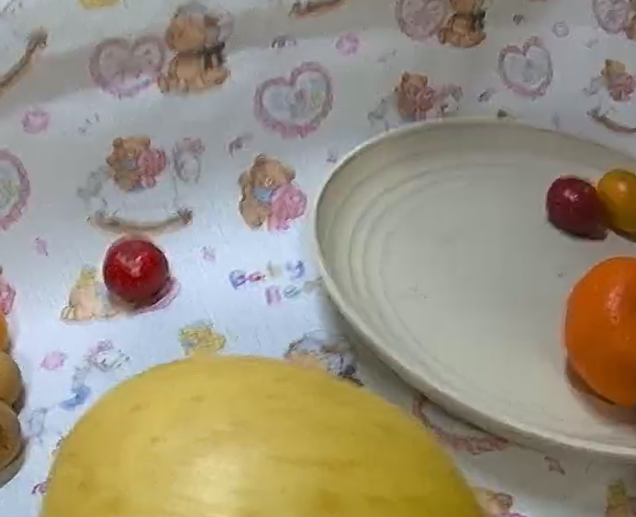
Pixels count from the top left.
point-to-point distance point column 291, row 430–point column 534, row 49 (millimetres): 275
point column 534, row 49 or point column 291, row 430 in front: point column 291, row 430
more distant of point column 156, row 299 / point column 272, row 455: point column 156, row 299
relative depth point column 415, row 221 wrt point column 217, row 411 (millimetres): 167
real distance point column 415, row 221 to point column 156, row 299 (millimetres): 113
